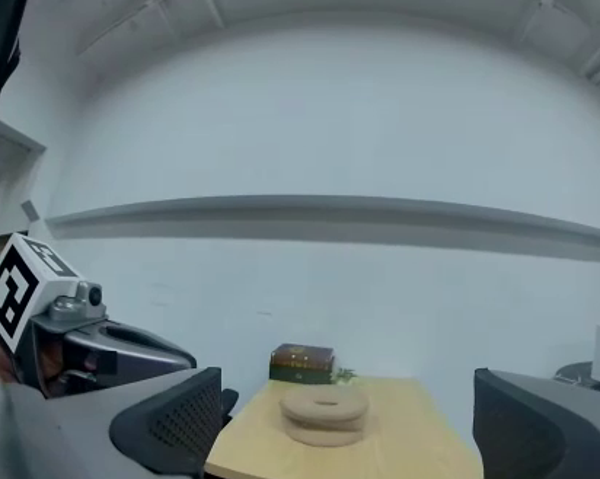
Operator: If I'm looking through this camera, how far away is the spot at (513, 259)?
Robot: 30.3 inches
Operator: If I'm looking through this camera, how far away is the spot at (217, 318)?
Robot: 39.8 inches
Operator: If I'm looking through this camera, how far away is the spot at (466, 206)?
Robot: 29.7 inches
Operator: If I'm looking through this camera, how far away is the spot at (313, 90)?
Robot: 40.3 inches
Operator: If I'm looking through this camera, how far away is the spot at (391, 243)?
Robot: 36.3 inches
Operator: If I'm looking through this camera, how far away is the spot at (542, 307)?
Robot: 26.5 inches
